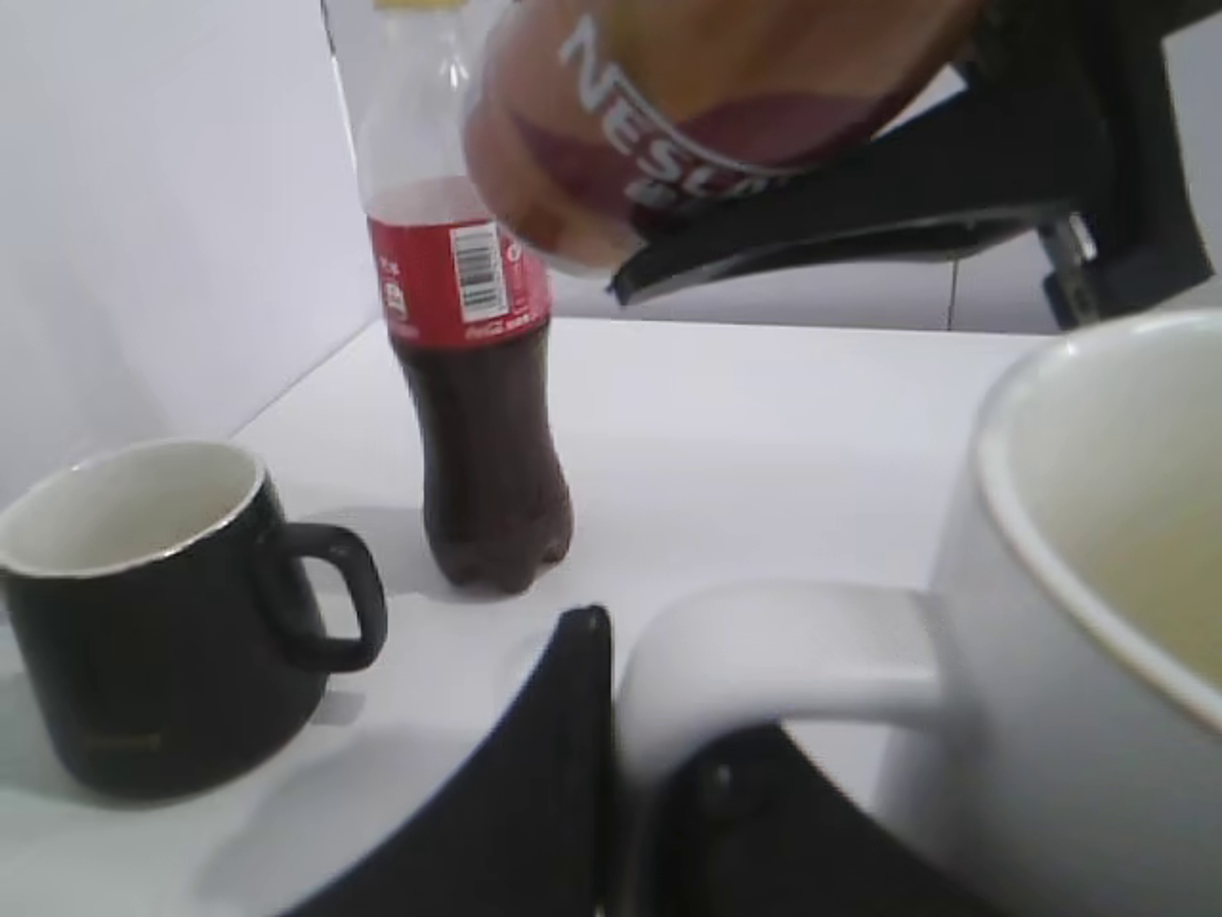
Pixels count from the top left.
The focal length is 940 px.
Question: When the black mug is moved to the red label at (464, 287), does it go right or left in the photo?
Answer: right

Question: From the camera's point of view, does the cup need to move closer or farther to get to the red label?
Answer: farther

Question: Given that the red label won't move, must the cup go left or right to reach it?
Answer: left

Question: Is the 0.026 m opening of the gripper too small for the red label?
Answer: yes

